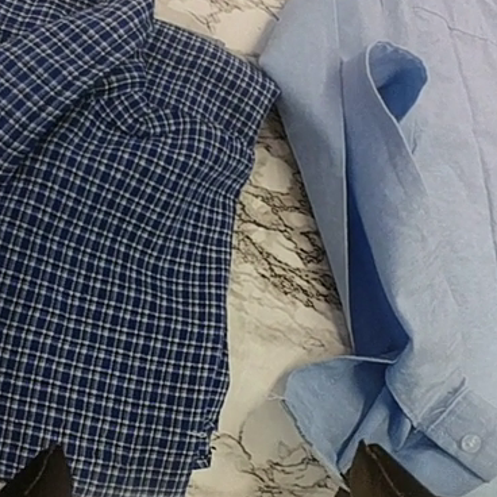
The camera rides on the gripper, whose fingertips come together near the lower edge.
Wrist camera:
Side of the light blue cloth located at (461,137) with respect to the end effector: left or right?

Right

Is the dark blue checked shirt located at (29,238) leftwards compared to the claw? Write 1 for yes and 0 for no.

1

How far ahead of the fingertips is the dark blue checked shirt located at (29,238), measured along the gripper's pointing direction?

8.4 centimetres

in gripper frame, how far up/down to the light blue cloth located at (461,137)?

Up: 2.8 centimetres

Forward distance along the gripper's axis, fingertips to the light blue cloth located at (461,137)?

25.4 centimetres

